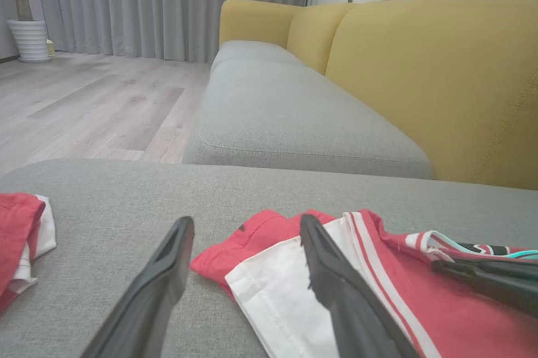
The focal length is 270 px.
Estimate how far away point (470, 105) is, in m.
0.557
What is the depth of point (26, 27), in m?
2.472
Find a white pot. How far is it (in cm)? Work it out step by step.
Pixel: (28, 31)
Edges: (16, 42), (47, 38)
Apparent span = sqrt((47 - 16)^2 + (42 - 38)^2) = 31 px
Real span: about 29.0 cm
Depth = focal length * real span / apparent span = 270 * 29.0 / 31 = 252.6 cm
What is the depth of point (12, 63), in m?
2.529
